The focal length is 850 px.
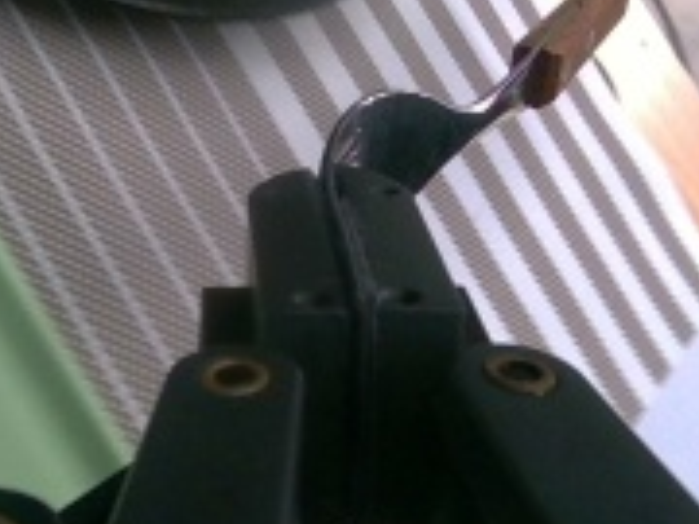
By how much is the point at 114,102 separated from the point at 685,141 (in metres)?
0.250

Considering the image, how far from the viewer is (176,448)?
6.5 cm

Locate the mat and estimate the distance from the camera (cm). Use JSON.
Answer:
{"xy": [203, 172], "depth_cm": 20.2}

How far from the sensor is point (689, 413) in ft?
0.966

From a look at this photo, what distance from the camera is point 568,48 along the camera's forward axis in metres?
0.210

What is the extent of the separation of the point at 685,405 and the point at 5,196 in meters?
0.227

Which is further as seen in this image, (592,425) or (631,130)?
(631,130)

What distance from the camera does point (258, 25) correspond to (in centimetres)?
22.5

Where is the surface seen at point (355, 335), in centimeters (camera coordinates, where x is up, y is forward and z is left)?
(-0.7, 8.4, 0.0)

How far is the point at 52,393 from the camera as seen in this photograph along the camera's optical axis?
159mm

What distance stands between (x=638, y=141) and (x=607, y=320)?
0.078m

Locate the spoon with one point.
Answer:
[514,79]

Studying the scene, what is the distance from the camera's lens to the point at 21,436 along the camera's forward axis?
157mm

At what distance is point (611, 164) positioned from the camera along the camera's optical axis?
12.12 inches

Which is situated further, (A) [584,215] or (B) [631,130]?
(B) [631,130]

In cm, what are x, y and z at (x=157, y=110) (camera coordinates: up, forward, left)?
(3.7, 19.8, 4.7)

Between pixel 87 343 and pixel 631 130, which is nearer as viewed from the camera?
pixel 87 343

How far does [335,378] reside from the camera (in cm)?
8.5
